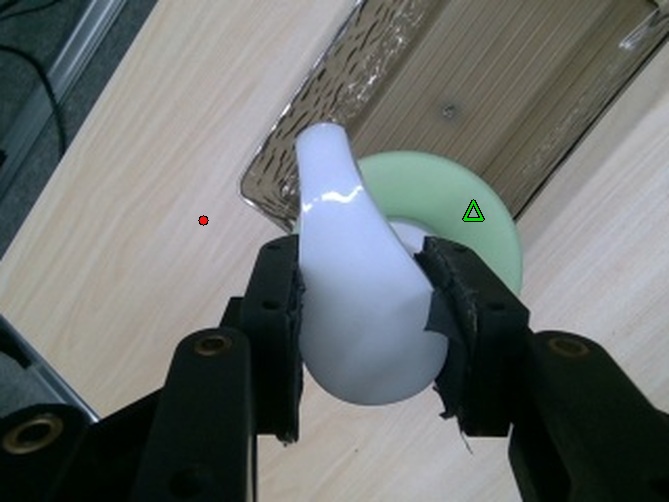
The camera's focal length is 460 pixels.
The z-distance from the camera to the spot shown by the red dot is 0.39 m.
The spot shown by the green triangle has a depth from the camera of 0.16 m.
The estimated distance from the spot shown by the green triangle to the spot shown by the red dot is 0.29 m.
